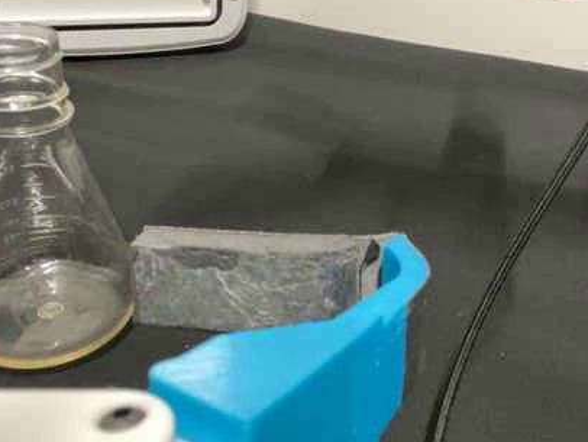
- Distance of the surface at (585, 44) from camera < 14 in?
- no
- Distance of the surface at (89, 309) from camera < 22 in?
- yes
- Distance of the surface at (84, 96) from camera < 38 in?
- yes
- Distance of the surface at (523, 60) from camera < 11 in?
- no
- Distance of the surface at (448, 441) from camera < 20 in?
- yes
- Distance of the surface at (329, 51) from camera < 40 in?
- yes
- Report the depth value at the surface at (464, 410).
- It's 11.0 in away.
